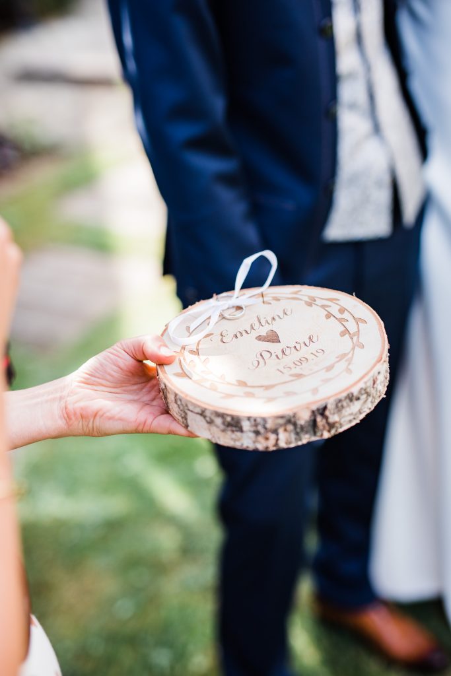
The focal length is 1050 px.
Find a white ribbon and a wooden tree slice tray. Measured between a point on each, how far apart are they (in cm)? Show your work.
White ribbon: pixel (222, 303), depth: about 79.5 cm
Wooden tree slice tray: pixel (279, 371), depth: about 73.8 cm
Gap in the image plane: about 6.4 cm
Depth gap = 79.5 - 73.8 = 5.7 cm
Total distance = sqrt(gap in the image plane^2 + depth gap^2) = sqrt(6.4^2 + 5.7^2) = 8.6 cm
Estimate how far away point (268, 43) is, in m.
0.95
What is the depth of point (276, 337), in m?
0.77
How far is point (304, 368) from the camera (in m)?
0.74
